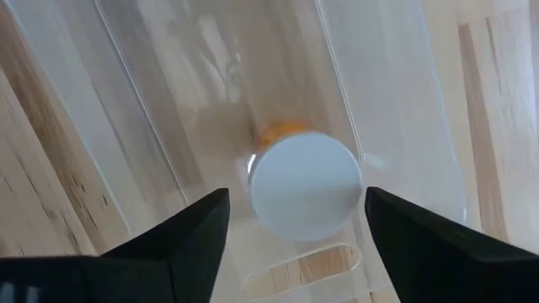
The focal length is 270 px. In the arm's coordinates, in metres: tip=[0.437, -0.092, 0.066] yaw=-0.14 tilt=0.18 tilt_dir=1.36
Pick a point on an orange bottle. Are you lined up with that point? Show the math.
Orange bottle: pixel (305, 185)
Going straight down, the gripper lands at: (301, 197)
Error right in the image ≈ 0.000 m
Error up in the image ≈ 0.009 m
Image right, in the arm's axes = (cos(yaw), sin(yaw)) = (cos(-0.14), sin(-0.14)) = (0.990, -0.140)
Image up, in the arm's axes = (-sin(yaw), cos(yaw)) = (0.140, 0.990)
Move = error right × image right + error up × image up = 0.000 × (0.990, -0.140) + 0.009 × (0.140, 0.990) = (0.001, 0.009) m
New position = tip + move = (0.437, -0.092) + (0.001, 0.009) = (0.438, -0.083) m
Distance to move = √(0.001² + 0.009²) = 0.009 m
Lined up (within 0.02 m)? 0.009 < 0.02, so yes
